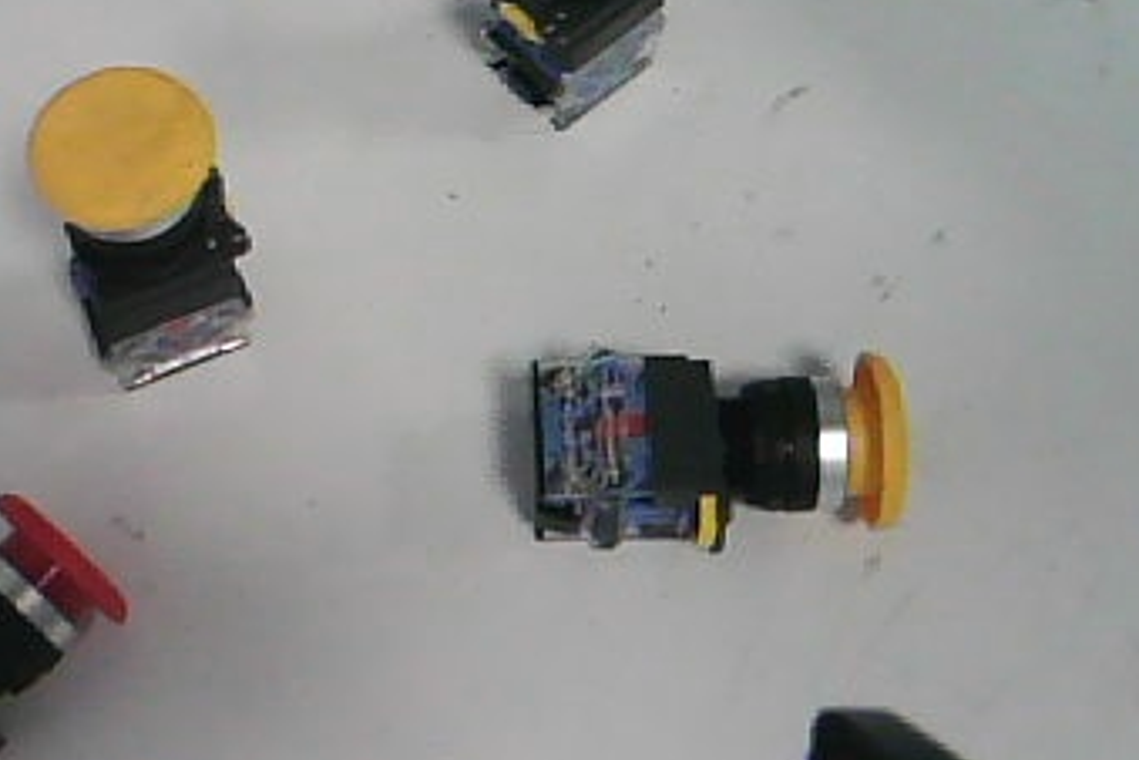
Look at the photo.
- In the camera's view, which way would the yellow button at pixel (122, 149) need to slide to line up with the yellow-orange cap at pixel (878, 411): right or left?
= right
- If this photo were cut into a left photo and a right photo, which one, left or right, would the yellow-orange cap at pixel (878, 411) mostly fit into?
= right
